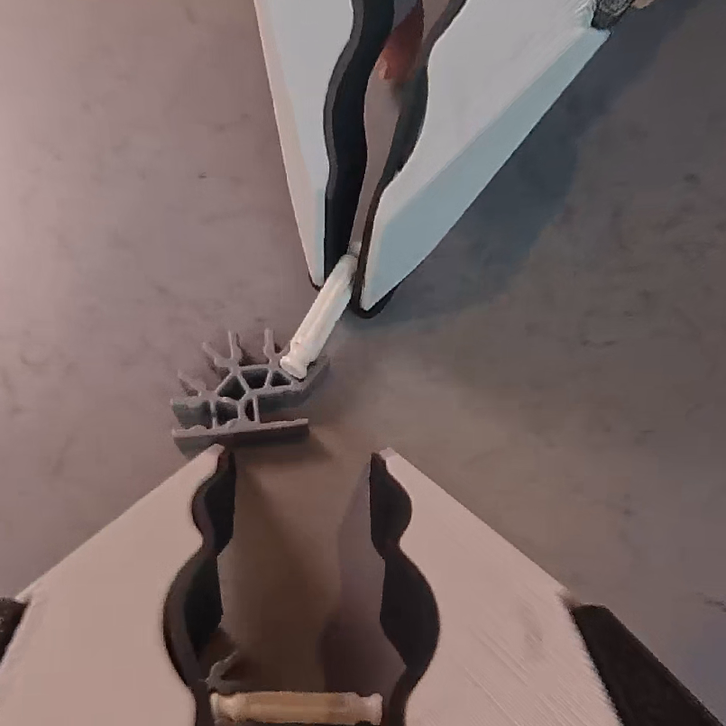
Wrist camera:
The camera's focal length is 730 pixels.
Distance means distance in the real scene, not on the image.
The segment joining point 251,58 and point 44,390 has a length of 4 in.
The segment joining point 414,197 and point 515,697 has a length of 4 in.
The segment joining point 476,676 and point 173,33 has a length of 7 in.
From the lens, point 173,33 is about 8 in away.
